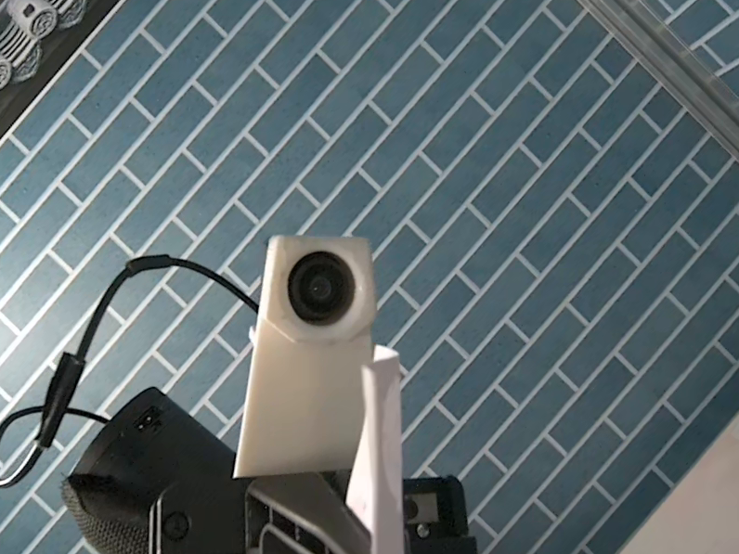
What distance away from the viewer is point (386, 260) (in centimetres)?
74.4

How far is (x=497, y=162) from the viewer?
75.2 cm

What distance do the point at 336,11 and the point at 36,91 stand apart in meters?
0.357

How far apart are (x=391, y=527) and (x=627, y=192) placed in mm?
737

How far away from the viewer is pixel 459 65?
750 millimetres

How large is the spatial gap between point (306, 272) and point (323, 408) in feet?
0.134

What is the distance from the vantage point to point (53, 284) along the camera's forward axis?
72.4 cm

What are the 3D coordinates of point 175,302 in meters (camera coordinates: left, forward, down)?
(0.225, 0.725, 0.030)

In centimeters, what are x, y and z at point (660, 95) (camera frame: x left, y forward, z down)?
(-34.5, 76.3, -19.9)

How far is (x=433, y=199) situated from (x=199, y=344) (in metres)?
0.317

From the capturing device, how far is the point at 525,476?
2.451 feet

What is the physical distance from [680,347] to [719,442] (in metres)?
0.111

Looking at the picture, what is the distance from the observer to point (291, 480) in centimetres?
18.4

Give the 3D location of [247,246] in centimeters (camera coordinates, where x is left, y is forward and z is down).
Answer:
(14.3, 73.3, -3.1)

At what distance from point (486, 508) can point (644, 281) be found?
31.7cm

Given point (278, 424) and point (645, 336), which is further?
point (645, 336)

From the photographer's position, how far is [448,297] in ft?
2.452

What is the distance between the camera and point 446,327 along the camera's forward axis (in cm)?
74.7

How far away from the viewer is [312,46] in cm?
74.2

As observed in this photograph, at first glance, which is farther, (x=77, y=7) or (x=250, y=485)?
(x=77, y=7)
